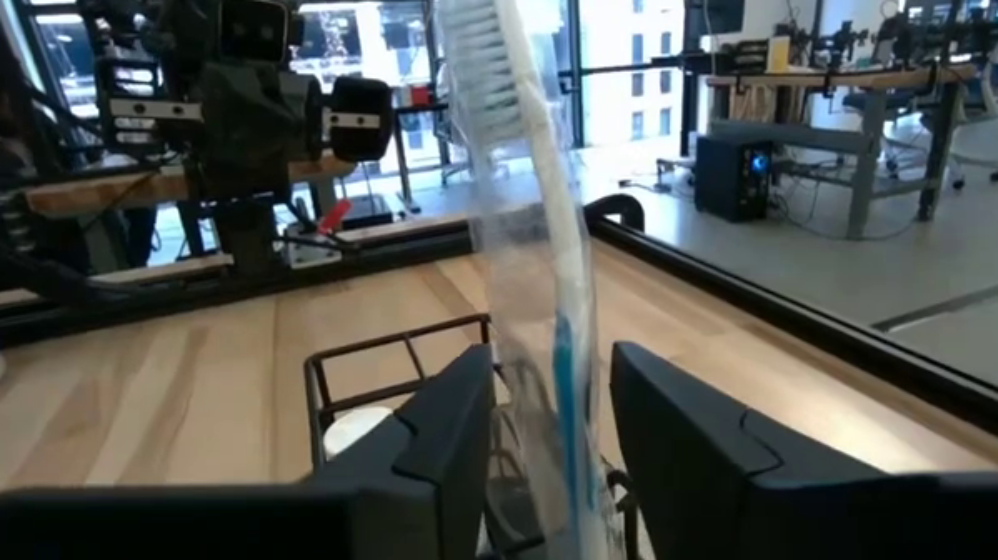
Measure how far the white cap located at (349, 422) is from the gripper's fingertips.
0.083 m
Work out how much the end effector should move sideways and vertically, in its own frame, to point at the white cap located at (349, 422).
0.059 m left, then 0.042 m down
